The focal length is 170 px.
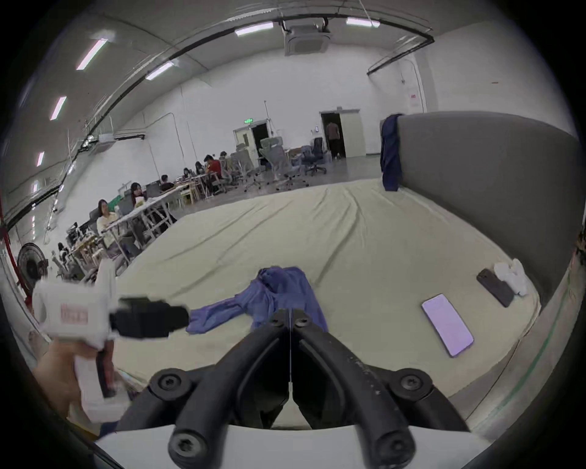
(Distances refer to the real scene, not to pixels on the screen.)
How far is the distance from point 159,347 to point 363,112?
816.0cm

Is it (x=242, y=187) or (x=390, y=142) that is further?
(x=242, y=187)

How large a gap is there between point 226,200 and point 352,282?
156.66 inches

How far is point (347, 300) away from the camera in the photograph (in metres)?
0.406

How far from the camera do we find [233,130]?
19.647 ft

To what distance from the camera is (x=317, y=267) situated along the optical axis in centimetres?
53.9

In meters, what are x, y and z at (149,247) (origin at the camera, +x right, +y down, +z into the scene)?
(-1.105, 0.094, 1.032)

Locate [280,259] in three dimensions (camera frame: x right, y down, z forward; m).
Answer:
(-0.047, 0.088, 0.617)

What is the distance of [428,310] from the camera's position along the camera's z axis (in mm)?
301

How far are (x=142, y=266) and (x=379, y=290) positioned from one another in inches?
46.98

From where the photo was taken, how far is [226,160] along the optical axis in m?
4.584

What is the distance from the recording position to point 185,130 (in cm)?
576.5

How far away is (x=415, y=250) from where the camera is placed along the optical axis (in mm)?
495

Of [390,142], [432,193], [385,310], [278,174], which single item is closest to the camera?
[385,310]

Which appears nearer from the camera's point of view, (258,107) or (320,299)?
(320,299)

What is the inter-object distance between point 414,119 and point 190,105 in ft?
27.758

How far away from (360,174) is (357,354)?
411.6 centimetres

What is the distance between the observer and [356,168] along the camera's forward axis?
14.550 ft

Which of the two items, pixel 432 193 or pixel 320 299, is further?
pixel 432 193

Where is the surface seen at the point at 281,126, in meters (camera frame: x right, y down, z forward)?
(-0.476, -4.288, 5.976)

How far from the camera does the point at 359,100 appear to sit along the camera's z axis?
17.463ft

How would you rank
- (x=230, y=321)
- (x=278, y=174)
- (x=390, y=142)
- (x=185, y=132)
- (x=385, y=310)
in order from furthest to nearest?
(x=185, y=132) → (x=278, y=174) → (x=390, y=142) → (x=230, y=321) → (x=385, y=310)

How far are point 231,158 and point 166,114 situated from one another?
4.945m
